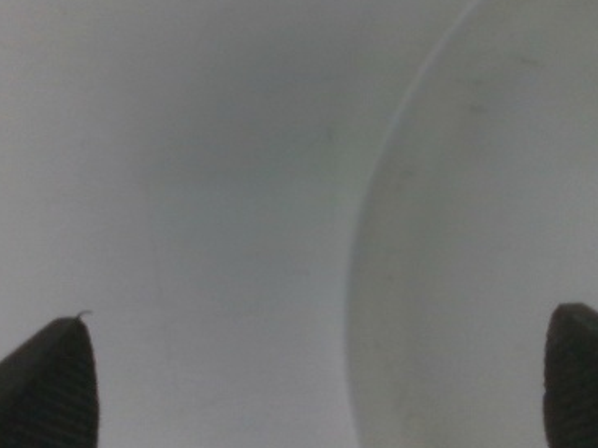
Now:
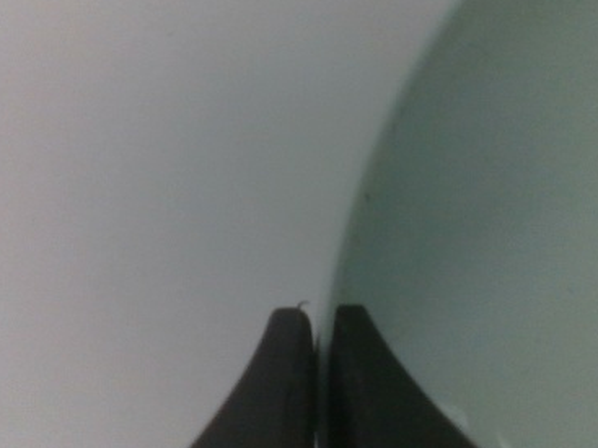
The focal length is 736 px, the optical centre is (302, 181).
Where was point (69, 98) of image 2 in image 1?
out of view
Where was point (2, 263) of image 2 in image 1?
out of view
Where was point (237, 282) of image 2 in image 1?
out of view
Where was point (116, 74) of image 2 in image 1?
out of view
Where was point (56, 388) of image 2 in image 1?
out of view
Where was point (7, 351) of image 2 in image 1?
out of view
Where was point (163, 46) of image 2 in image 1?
out of view
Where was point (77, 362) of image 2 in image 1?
out of view
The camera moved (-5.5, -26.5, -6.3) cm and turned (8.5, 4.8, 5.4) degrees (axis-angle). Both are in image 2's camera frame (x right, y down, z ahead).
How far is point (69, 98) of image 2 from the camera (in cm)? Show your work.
In image 1: out of view, so can't triangulate
Depth ~ 19.5 cm
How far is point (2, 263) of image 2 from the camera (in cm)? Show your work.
In image 1: out of view, so can't triangulate
Depth ~ 19.3 cm
